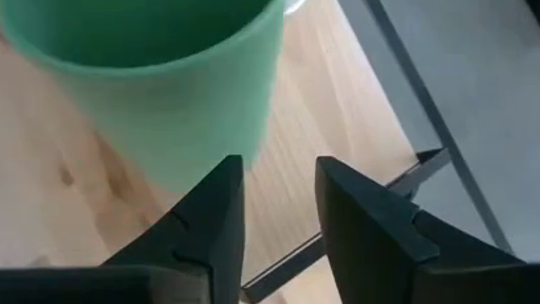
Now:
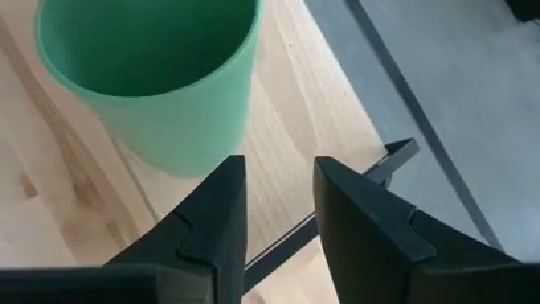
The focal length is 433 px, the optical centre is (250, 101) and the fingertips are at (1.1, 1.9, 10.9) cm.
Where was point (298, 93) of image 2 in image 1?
[334, 97]
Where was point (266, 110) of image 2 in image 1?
[302, 113]
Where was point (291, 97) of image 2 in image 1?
[327, 101]
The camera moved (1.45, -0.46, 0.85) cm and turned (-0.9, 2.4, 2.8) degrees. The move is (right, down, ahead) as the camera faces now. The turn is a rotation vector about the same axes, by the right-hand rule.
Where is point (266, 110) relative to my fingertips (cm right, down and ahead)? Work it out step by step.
In image 1: (302, 113)
Lens distortion: small
Corrected for the turn = (302, 113) rotated by (0.9, -2.4, -2.8) degrees = (284, 104)
Shift in x = 284 - 266 = 18 px
Pixels from centre = 284 - 250 = 34 px
Depth = (focal length * move right - pixels from centre * move ahead) / shift = (433 * 1.45 - 34 * 0.85) / 18 = (627.85 - 28.9) / 18 = 598.95 / 18 = 33.3 cm
Right of the camera = (x - centre x) * depth / focal length = (266 - 250) * 33.3 / 433 = 1.2 cm
Down from the camera = (y - centre y) * depth / focal length = (110 - 101) * 33.3 / 433 = 0.7 cm
From the fingertips = (right, down, depth) - fingertips = (1.2, 0.7, 33.3) - (1.1, 1.9, 10.9) = (0.1, -1.2, 22.4) cm
If I closed now, would that point be between the fingertips? no
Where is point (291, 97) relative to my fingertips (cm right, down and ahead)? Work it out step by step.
In image 1: (327, 101)
Lens distortion: small
Corrected for the turn = (327, 101) rotated by (0.9, -2.4, -2.8) degrees = (308, 91)
Shift in x = 308 - 291 = 17 px
Pixels from centre = 308 - 250 = 58 px
Depth = (focal length * move right - pixels from centre * move ahead) / shift = (433 * 1.45 - 58 * 0.85) / 17 = (627.85 - 49.3) / 17 = 578.55 / 17 = 34.0 cm
Right of the camera = (x - centre x) * depth / focal length = (291 - 250) * 34.0 / 433 = 3.2 cm
Down from the camera = (y - centre y) * depth / focal length = (97 - 101) * 34.0 / 433 = -0.3 cm
From the fingertips = (right, down, depth) - fingertips = (3.2, -0.3, 34.0) - (1.1, 1.9, 10.9) = (2.1, -2.2, 23.1) cm
If I closed now, would that point be between the fingertips? no
